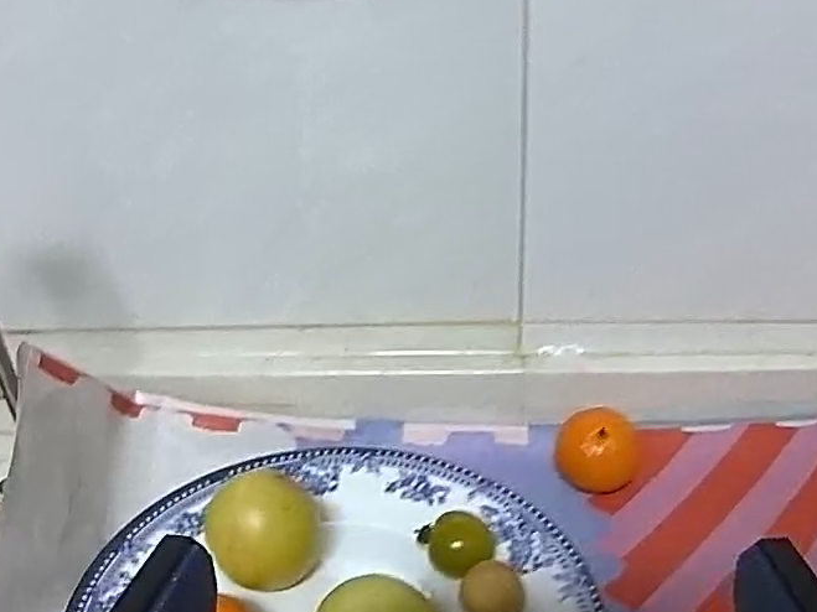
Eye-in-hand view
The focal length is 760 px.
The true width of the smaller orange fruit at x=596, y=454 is 39 mm.
